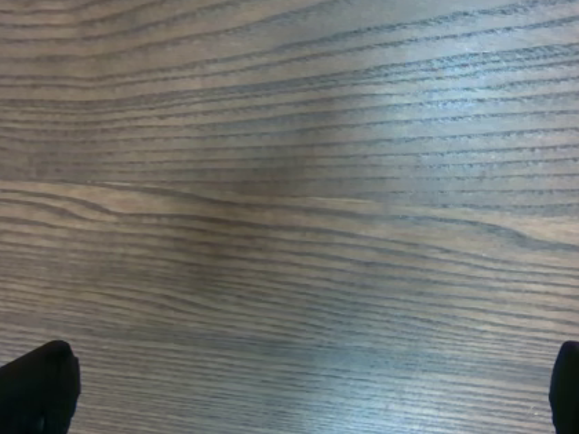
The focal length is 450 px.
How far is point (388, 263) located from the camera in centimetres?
21.1

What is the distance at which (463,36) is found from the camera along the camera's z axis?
18.9 cm

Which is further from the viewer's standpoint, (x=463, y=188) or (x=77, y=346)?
(x=77, y=346)

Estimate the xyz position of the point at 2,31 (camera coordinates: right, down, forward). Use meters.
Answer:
(-0.138, -0.090, 0.217)

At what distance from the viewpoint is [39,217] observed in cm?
23.2

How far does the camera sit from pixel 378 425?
0.743 feet

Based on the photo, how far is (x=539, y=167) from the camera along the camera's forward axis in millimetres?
194

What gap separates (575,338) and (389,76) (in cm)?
15.0

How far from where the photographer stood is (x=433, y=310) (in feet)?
0.696

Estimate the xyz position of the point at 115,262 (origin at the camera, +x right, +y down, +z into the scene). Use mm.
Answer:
(-88, 23, 230)

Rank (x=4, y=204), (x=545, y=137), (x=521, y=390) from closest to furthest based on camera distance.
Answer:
1. (x=545, y=137)
2. (x=521, y=390)
3. (x=4, y=204)

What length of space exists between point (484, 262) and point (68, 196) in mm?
205

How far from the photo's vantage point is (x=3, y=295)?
0.243 metres

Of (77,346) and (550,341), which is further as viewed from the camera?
(77,346)

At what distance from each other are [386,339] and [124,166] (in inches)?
6.03

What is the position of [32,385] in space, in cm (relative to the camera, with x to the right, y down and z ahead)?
(-4.6, 3.0, 8.1)

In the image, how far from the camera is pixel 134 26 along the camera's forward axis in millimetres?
208

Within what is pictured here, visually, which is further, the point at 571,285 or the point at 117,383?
the point at 117,383

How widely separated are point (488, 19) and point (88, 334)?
24.6cm

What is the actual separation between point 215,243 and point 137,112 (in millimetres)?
73

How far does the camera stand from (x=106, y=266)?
23.1 cm

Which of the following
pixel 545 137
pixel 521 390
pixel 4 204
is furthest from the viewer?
pixel 4 204

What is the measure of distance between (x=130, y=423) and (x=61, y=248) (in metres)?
0.101
